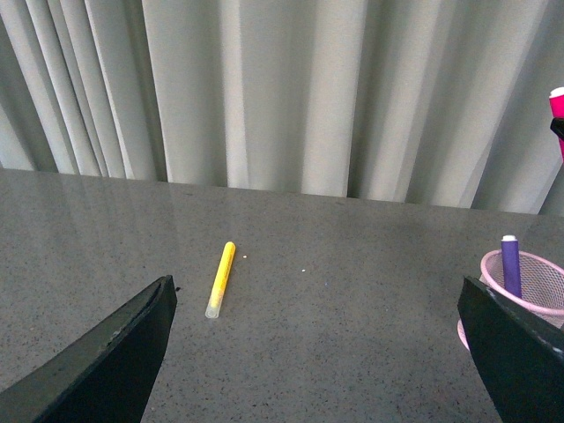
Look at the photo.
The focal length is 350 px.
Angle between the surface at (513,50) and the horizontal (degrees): 88
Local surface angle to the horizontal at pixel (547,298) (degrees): 86
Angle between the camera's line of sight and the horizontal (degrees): 30
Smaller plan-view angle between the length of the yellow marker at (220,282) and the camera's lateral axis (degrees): 86
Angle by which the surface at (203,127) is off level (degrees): 85
